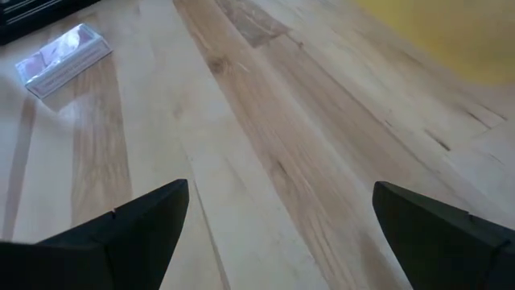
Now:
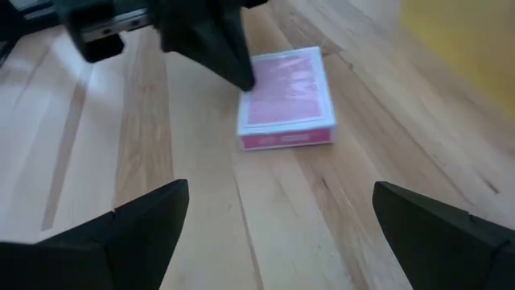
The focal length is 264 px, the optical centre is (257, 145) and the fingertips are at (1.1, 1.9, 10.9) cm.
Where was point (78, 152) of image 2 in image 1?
[31, 177]
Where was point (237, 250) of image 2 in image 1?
[201, 252]
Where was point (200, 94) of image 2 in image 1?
[152, 96]
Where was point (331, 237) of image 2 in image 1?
[291, 221]
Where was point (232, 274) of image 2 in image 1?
[197, 278]
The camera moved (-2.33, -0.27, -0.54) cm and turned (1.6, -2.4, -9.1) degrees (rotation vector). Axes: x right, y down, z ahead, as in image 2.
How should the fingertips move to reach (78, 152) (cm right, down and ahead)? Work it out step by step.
Same point in image 1: (31, 177)
Lens distortion: small
Corrected for the turn = (31, 177) rotated by (-1.6, 2.4, 9.1) degrees = (46, 149)
Shift in x = 46 - 78 = -32 px
Pixels from centre = 46 - 257 = -211 px
Depth = (focal length * move right - pixels from centre * move ahead) / shift = (264 * (-2.33) - (-211) * (-0.54)) / (-32) = (-615.12 - 113.94) / (-32) = -729.06 / (-32) = 22.8 cm
Right of the camera ≈ -15.7 cm
Down from the camera ≈ 0.6 cm
Offset = (right, down, depth) - fingertips = (-15.7, 0.6, 22.8) - (1.1, 1.9, 10.9) = (-16.8, -1.3, 11.9) cm
Would closing now pinch that exact spot? no
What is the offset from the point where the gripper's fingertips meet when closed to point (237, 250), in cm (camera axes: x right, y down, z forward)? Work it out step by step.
Same point in image 1: (201, 252)
Lens distortion: small
Corrected for the turn = (201, 252) rotated by (-1.6, 2.4, 9.1) degrees = (195, 250)
Shift in x = 195 - 237 = -42 px
Pixels from centre = 195 - 257 = -62 px
Depth = (focal length * move right - pixels from centre * move ahead) / shift = (264 * (-2.33) - (-62) * (-0.54)) / (-42) = (-615.12 - 33.48) / (-42) = -648.6 / (-42) = 15.4 cm
Right of the camera = (x - centre x) * depth / focal length = (237 - 257) * 15.4 / 264 = -1.2 cm
Down from the camera = (y - centre y) * depth / focal length = (250 - 145) * 15.4 / 264 = 6.1 cm
Offset = (right, down, depth) - fingertips = (-1.2, 6.1, 15.4) - (1.1, 1.9, 10.9) = (-2.3, 4.2, 4.5) cm
Would closing now pinch that exact spot? no
